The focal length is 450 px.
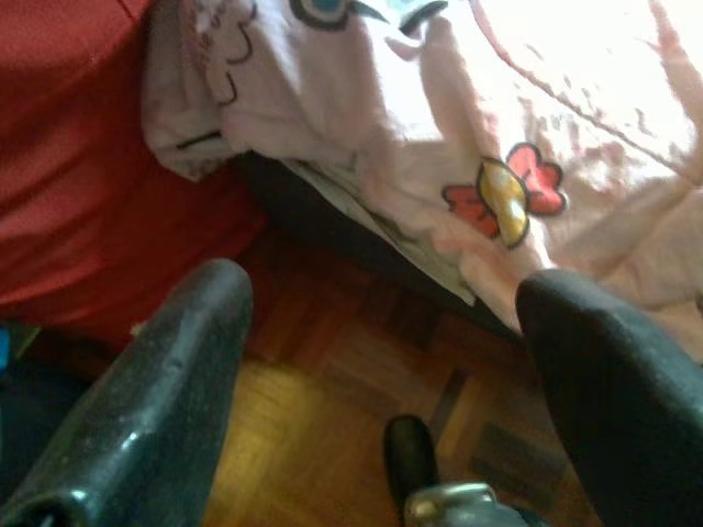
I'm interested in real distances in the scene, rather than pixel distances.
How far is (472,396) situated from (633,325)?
25.19 inches

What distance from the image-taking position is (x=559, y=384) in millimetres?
83

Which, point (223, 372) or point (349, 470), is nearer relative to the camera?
point (223, 372)

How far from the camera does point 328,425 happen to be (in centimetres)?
66.3

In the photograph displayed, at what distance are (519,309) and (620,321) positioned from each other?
0.114 ft

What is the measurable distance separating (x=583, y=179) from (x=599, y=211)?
0.90 inches

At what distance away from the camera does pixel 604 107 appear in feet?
0.927

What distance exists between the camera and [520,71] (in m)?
0.304

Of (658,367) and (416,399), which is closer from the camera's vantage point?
(658,367)

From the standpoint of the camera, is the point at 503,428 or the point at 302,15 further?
the point at 503,428

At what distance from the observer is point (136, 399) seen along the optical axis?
57mm

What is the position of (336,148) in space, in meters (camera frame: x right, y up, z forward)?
(-0.016, 0.101, 0.394)

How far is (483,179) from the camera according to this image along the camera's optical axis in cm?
32.5

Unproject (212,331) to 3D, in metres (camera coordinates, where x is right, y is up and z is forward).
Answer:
(-0.024, -0.011, 0.074)

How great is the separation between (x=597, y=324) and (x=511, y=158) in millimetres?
253

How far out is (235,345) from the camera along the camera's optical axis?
0.087 m

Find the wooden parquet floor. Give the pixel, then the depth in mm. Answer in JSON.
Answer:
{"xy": [319, 406], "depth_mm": 672}

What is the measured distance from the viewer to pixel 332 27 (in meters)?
0.330
